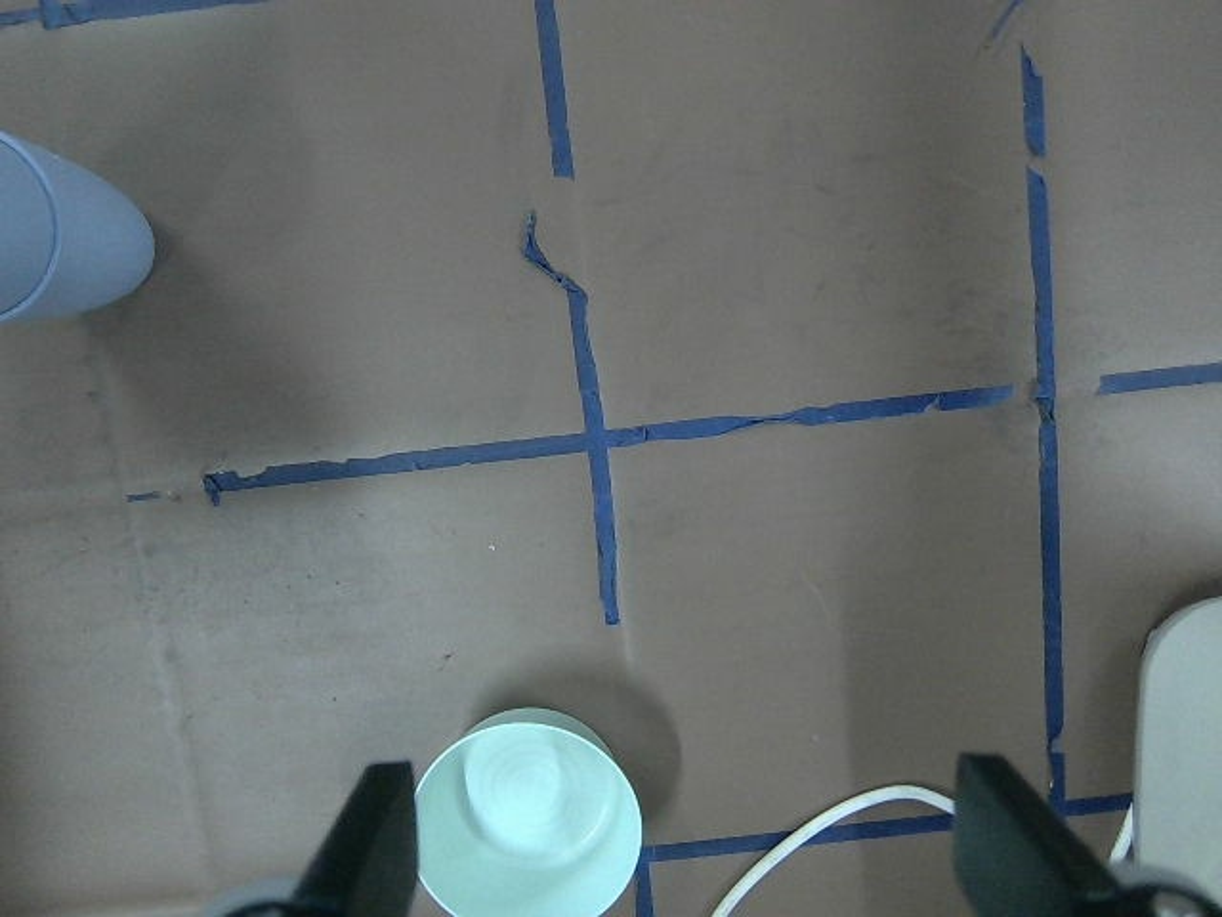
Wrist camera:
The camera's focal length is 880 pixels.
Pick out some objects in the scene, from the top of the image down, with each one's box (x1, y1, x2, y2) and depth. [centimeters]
white plastic object: [0, 132, 155, 321], 35.8 cm
white plastic object: [1134, 600, 1222, 900], 48.3 cm
white plastic object: [416, 709, 642, 917], 49.4 cm
white plastic object: [712, 783, 955, 917], 49.7 cm
white plastic object: [1109, 804, 1134, 865], 50.4 cm

